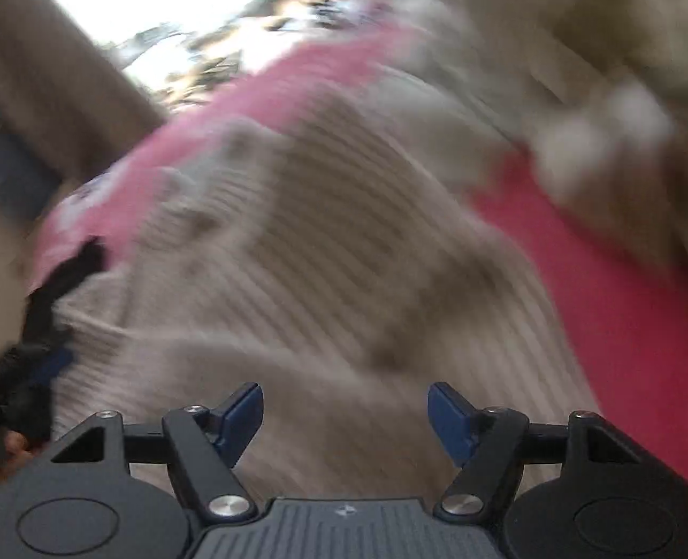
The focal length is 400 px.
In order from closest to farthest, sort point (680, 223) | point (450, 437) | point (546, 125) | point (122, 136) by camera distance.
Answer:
point (450, 437) < point (680, 223) < point (546, 125) < point (122, 136)

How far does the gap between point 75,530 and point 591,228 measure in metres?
0.290

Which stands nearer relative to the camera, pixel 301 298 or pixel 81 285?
pixel 301 298

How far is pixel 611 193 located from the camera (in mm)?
199

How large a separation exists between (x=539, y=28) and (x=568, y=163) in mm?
108

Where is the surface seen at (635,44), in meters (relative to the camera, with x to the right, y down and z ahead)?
(0.190, -0.159, 0.175)

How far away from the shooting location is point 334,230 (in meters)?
0.282

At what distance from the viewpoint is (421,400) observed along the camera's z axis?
204 mm

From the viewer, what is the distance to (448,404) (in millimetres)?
99

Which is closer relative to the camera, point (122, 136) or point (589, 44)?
point (589, 44)

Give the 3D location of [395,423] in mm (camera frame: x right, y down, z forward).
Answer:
(27, 77, 203)

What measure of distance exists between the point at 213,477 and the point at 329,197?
24.3 cm

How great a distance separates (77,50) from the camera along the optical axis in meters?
0.989

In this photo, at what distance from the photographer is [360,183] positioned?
0.913ft

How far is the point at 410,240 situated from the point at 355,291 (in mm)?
49

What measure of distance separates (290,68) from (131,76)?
103.3 cm

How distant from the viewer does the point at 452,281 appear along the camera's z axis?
234 millimetres

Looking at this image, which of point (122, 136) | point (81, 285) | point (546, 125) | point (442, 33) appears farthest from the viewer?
point (122, 136)

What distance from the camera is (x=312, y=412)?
0.232m

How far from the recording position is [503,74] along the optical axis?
28.5 cm

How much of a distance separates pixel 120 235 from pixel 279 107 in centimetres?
27.4

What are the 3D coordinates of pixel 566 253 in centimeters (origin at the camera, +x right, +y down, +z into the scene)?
(14.8, -1.9, 23.7)

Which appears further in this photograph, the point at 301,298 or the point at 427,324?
the point at 301,298
